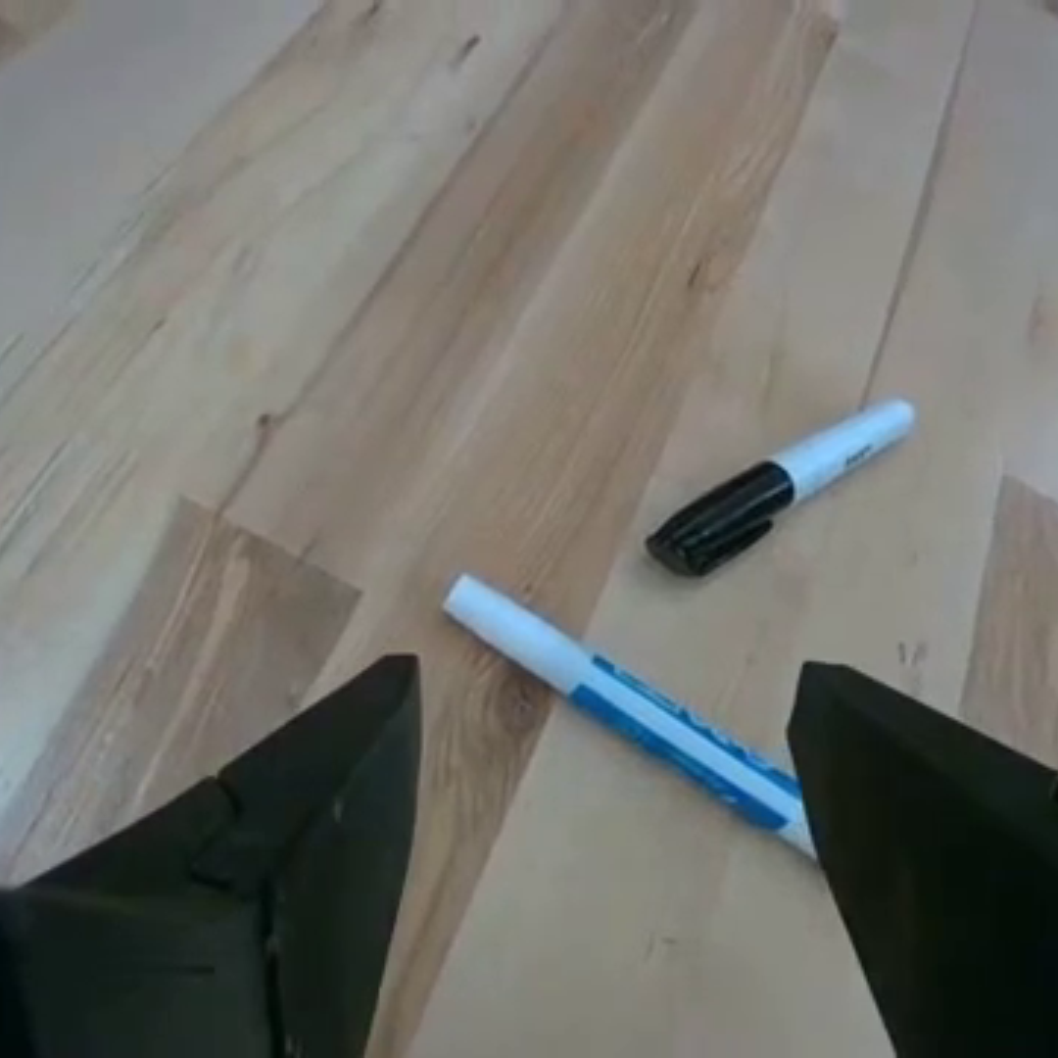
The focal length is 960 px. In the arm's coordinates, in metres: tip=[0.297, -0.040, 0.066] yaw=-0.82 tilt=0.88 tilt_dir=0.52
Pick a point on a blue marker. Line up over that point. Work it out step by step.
Blue marker: at (609, 692)
Where the gripper would land: (474, 837)
Error right in the picture ≈ 0.025 m
Error up in the picture ≈ 0.026 m
Picture right, in the arm's axes = (cos(yaw), sin(yaw)) = (cos(-0.82), sin(-0.82)) = (0.682, -0.731)
Picture up, in the arm's axes = (-sin(yaw), cos(yaw)) = (0.731, 0.682)
Move = error right · picture right + error up · picture up = 0.025 · (0.682, -0.731) + 0.026 · (0.731, 0.682) = (0.036, -0.001) m
New position = tip + move = (0.297, -0.040) + (0.036, -0.001) = (0.333, -0.041) m
Distance to move = √(0.036² + (-0.001)²) = 0.036 m
Already lined up (within 0.02 m)? 0.036 ≥ 0.02, so no
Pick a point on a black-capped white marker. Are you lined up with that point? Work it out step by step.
Black-capped white marker: at (727, 518)
Where the gripper would land: (474, 837)
Error right in the picture ≈ 0.052 m
Error up in the picture ≈ 0.068 m
Picture right, in the arm's axes = (cos(yaw), sin(yaw)) = (cos(-0.82), sin(-0.82)) = (0.682, -0.731)
Picture up, in the arm's axes = (-sin(yaw), cos(yaw)) = (0.731, 0.682)
Move = error right · picture right + error up · picture up = 0.052 · (0.682, -0.731) + 0.068 · (0.731, 0.682) = (0.085, 0.008) m
New position = tip + move = (0.297, -0.040) + (0.085, 0.008) = (0.382, -0.032) m
Distance to move = √(0.085² + 0.008²) = 0.085 m
Lined up (within 0.02 m)? 0.085 ≥ 0.02, so no
